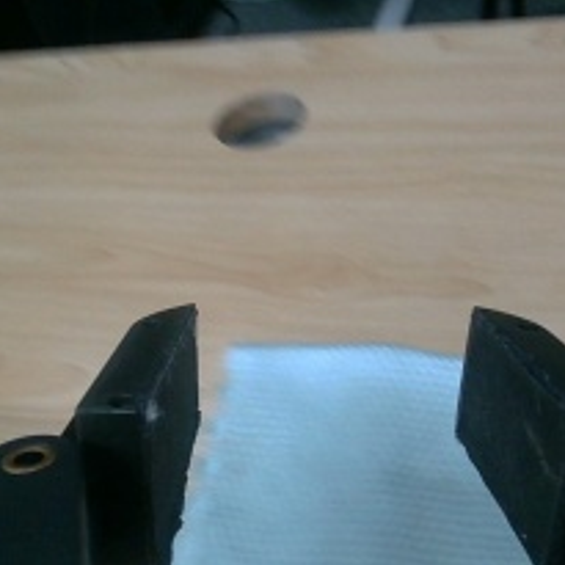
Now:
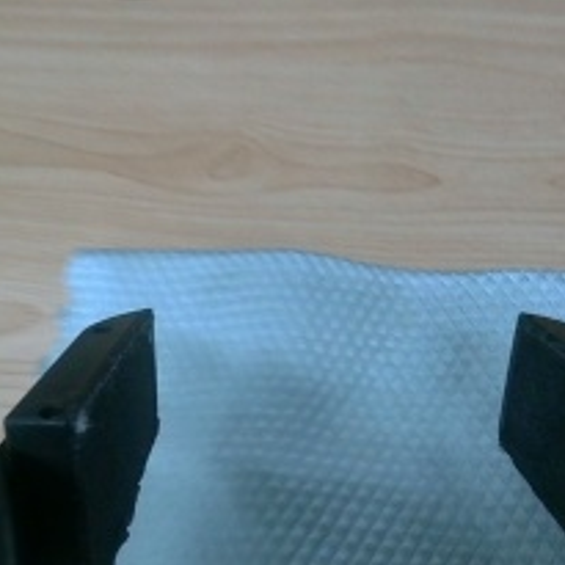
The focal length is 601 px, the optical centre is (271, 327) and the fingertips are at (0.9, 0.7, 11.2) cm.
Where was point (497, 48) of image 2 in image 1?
[533, 185]
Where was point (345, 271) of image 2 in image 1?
[423, 359]
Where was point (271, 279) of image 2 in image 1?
[370, 365]
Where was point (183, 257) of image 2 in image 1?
[306, 349]
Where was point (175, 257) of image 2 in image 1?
[300, 349]
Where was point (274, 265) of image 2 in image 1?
[371, 355]
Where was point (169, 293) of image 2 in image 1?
[299, 375]
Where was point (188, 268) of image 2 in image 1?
[310, 357]
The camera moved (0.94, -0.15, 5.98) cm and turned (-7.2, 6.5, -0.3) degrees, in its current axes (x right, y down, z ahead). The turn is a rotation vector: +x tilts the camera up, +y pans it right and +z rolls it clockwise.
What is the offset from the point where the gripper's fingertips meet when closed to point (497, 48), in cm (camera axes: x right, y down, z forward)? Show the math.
Same point in image 1: (533, 185)
Lens distortion: small
With the camera's turn undone = (533, 185) rotated by (7.2, -6.5, 0.3) degrees = (464, 111)
Parallax in y = 111 - 48 = 63 px
Pixels from centre = 111 - 327 = -216 px
Depth = (focal length * move down - pixels from centre * move ahead) / parallax = (601 * (-0.15) - (-216) * 5.98) / 63 = (-90.15 - (-1291.68)) / 63 = 1201.53 / 63 = 19.1 cm
Right of the camera = (x - centre x) * depth / focal length = (497 - 271) * 19.1 / 601 = 7.2 cm
Down from the camera = (y - centre y) * depth / focal length = (48 - 327) * 19.1 / 601 = -8.9 cm
Offset = (right, down, depth) - fingertips = (7.2, -8.9, 19.1) - (0.9, 0.7, 11.2) = (6.3, -9.6, 7.9) cm
If I closed now, would that point be between the fingertips? no
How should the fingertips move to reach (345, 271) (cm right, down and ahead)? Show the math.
Same point in image 1: (423, 359)
Lens distortion: small
With the camera's turn undone = (423, 359) rotated by (7.2, -6.5, 0.3) degrees = (352, 284)
Parallax in y = 284 - 271 = 13 px
Pixels from centre = 284 - 327 = -43 px
Depth = (focal length * move down - pixels from centre * move ahead) / parallax = (601 * (-0.15) - (-43) * 5.98) / 13 = (-90.15 - (-257.14)) / 13 = 166.99 / 13 = 12.8 cm
Right of the camera = (x - centre x) * depth / focal length = (345 - 271) * 12.8 / 601 = 1.6 cm
Down from the camera = (y - centre y) * depth / focal length = (271 - 327) * 12.8 / 601 = -1.2 cm
Offset = (right, down, depth) - fingertips = (1.6, -1.2, 12.8) - (0.9, 0.7, 11.2) = (0.7, -1.9, 1.6) cm
If I closed now, would that point be between the fingertips? no
